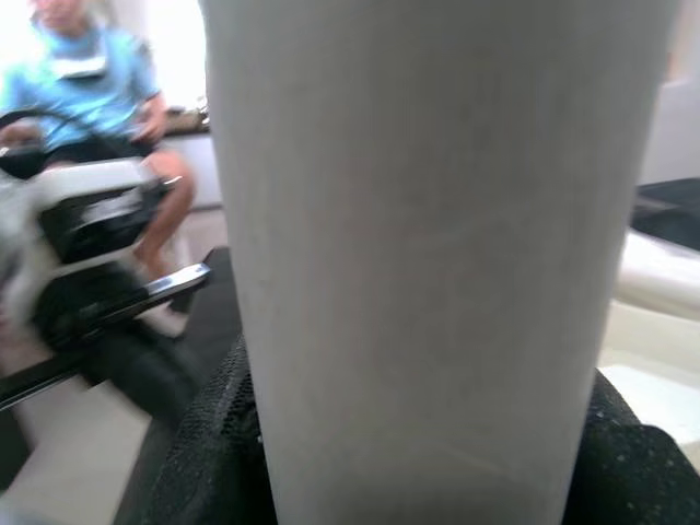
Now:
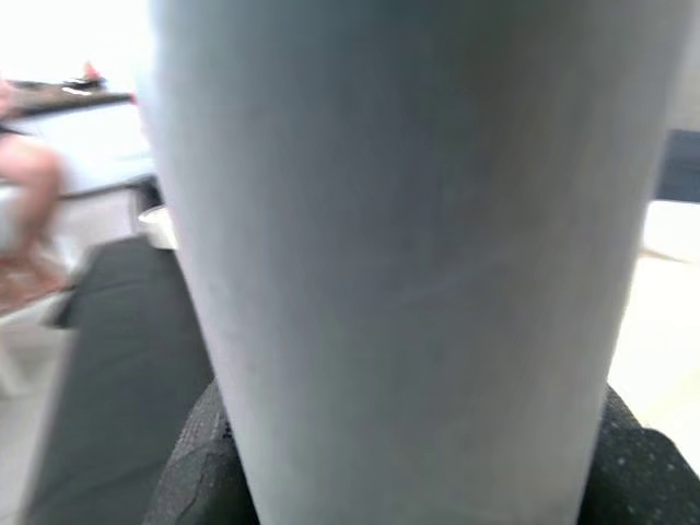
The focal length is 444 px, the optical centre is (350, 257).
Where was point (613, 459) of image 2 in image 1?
on the gripper
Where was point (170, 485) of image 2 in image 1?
on the gripper
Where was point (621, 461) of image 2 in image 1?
on the gripper
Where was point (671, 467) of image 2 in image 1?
on the gripper
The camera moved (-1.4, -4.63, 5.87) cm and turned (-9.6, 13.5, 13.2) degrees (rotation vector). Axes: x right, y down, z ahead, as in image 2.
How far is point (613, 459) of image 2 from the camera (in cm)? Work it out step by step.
Match in image 1: it moves with the camera, so can't triangulate
Depth by eye: about 6.2 cm
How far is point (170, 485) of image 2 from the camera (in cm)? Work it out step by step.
Match in image 1: it moves with the camera, so can't triangulate
Depth by eye: about 6.1 cm
